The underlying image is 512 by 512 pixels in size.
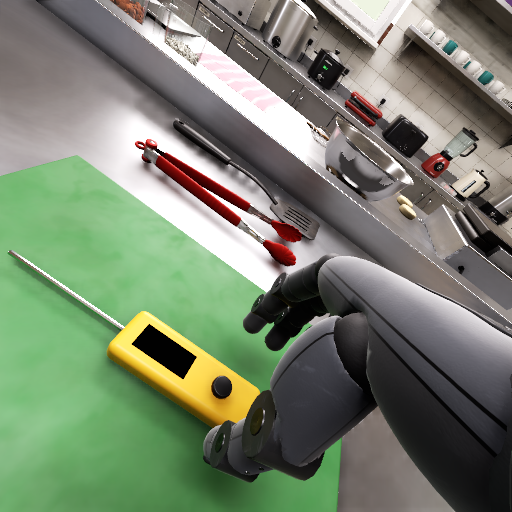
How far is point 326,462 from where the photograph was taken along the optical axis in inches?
9.03

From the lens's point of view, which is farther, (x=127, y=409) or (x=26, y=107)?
(x=26, y=107)

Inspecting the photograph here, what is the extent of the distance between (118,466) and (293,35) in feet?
8.310

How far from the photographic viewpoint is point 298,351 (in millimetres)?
88

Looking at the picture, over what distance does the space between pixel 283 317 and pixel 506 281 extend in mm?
899

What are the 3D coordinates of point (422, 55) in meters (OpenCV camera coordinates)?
(1.361, -1.638, 2.179)

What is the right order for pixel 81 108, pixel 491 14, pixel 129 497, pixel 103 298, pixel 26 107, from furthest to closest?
pixel 491 14 > pixel 81 108 > pixel 26 107 > pixel 103 298 > pixel 129 497

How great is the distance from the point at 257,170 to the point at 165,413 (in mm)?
472

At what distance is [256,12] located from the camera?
2021 millimetres

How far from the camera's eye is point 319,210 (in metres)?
0.566

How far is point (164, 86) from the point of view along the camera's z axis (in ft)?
1.751

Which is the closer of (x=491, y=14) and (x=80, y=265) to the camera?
(x=80, y=265)

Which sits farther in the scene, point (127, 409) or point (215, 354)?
point (215, 354)

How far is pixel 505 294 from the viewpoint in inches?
30.81

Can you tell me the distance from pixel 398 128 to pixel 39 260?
2.438 meters

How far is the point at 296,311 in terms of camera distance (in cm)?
18.9

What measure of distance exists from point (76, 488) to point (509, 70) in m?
3.227

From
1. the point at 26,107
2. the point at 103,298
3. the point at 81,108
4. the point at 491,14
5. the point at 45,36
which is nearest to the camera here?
the point at 103,298

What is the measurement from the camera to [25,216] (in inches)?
9.00

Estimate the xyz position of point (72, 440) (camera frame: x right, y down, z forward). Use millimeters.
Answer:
(-109, 110, 159)

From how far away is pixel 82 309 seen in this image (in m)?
0.206

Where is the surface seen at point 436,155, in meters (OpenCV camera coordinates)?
(1.435, -0.799, 2.119)

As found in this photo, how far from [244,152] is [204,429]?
0.493m
